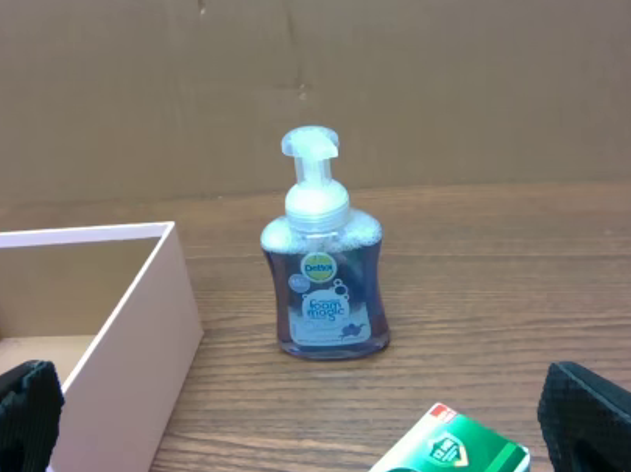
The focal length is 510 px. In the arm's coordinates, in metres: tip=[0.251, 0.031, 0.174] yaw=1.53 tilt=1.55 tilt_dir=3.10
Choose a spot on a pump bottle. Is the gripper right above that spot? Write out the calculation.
Pump bottle: at (327, 279)
Going straight down, the gripper lands: below the picture
Error right in the picture ≈ 0.008 m
Error up in the picture ≈ 0.207 m
Picture right, in the arm's axes = (cos(yaw), sin(yaw)) = (cos(1.53), sin(1.53)) = (0.041, 0.999)
Picture up, in the arm's axes = (-sin(yaw), cos(yaw)) = (-0.999, 0.041)
Move = error right * picture right + error up * picture up = 0.008 * (0.041, 0.999) + 0.207 * (-0.999, 0.041) = (-0.206, 0.016) m
Target = tip + move = (0.251, 0.031) + (-0.206, 0.016) = (0.045, 0.047) m
Distance to move = sqrt((-0.206)^2 + 0.016^2) = 0.207 m
Lined up (within 0.02 m)? 0.207 >= 0.02, so no
